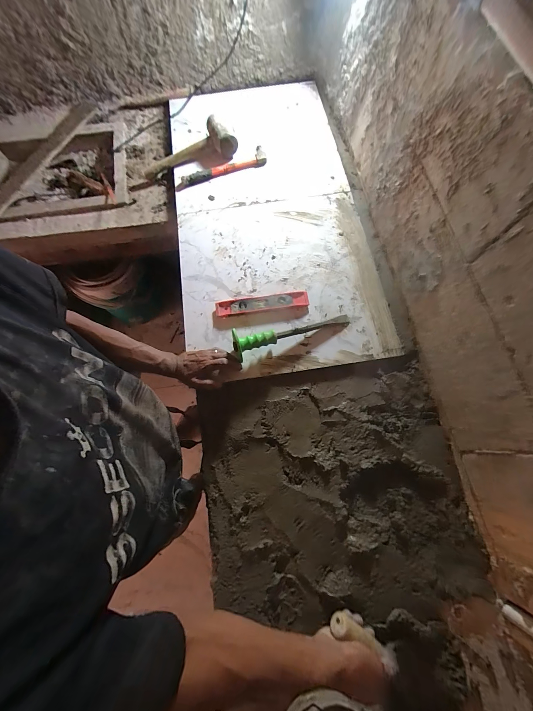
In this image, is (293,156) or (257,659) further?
(293,156)

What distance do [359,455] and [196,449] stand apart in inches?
34.58

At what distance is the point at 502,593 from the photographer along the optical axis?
19.86 inches

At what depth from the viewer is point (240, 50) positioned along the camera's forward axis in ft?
2.974

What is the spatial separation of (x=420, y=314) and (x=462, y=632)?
59.7 cm

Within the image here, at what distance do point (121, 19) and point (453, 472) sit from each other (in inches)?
57.71

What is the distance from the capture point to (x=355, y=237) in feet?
2.484

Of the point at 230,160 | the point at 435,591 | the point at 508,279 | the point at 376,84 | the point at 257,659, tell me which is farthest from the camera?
the point at 230,160

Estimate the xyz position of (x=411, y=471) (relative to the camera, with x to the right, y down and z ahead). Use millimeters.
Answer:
(298, 238, 574)

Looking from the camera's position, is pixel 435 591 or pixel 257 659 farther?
pixel 435 591

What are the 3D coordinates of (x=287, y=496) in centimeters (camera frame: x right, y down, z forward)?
(4.3, 28.7, 57.1)

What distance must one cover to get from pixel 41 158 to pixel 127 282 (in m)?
0.456

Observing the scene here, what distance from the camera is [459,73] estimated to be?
43.8 cm

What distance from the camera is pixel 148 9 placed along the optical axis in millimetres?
796

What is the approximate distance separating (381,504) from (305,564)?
18.5cm

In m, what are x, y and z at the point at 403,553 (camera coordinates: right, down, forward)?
(0.259, 0.375, 0.529)

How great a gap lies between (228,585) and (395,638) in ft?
0.970

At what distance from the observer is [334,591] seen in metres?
0.504

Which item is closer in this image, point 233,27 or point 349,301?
point 349,301

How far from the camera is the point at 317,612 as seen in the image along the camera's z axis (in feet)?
1.635

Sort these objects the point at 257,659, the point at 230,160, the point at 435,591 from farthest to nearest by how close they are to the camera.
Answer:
1. the point at 230,160
2. the point at 435,591
3. the point at 257,659

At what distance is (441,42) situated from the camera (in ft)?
1.539

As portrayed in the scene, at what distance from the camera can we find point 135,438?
1.293ft
